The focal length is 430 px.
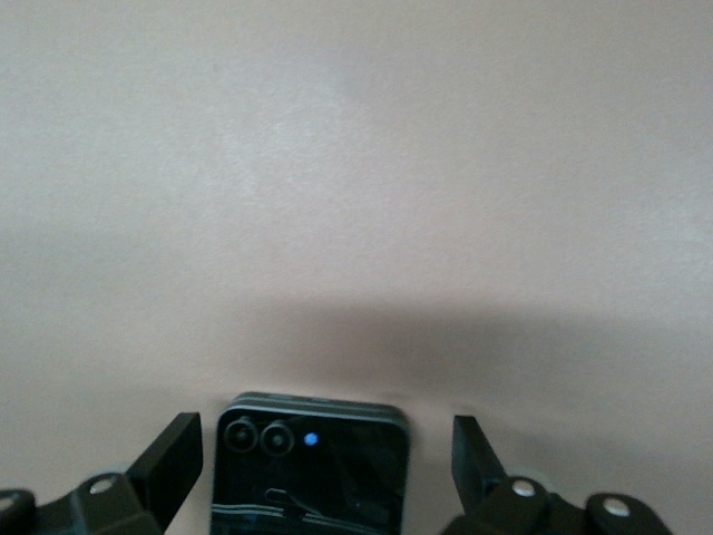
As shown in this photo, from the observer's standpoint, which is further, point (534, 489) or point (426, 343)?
point (426, 343)

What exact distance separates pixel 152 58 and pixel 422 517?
211 mm

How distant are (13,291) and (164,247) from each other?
65 mm

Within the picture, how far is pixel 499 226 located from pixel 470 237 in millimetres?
12

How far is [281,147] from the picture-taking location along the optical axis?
16.8cm

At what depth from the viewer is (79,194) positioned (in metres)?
0.171

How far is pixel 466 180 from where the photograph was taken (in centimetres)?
16.6

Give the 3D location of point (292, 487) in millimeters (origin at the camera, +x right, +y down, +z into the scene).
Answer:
(-24, 80, 157)

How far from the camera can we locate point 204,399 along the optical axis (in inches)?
6.80

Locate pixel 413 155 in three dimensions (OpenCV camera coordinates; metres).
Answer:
(0.021, -0.044, 0.166)

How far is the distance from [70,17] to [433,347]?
0.193m

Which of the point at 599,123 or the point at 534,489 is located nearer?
the point at 534,489

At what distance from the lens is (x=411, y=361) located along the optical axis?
0.169 meters

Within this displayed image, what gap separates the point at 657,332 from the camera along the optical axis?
166 millimetres

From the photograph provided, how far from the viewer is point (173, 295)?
172 mm

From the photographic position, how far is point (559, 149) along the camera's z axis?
16.4 centimetres

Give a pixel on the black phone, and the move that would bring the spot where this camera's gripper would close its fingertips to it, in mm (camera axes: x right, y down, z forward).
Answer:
(310, 469), offset (-7, 13, -7)
